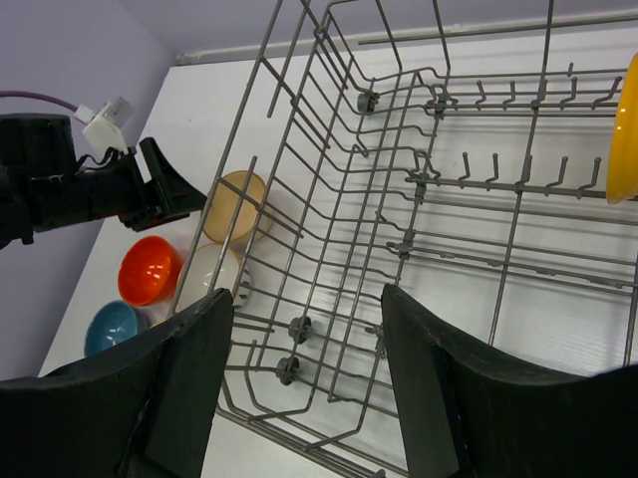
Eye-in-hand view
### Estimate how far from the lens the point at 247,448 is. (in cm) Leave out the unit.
49.4

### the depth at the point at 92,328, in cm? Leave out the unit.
62.9

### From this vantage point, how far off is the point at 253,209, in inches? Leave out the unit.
23.6

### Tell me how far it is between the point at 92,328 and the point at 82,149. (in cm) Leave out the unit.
34.9

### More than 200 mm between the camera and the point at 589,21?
Yes

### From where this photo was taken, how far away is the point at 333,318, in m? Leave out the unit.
0.487

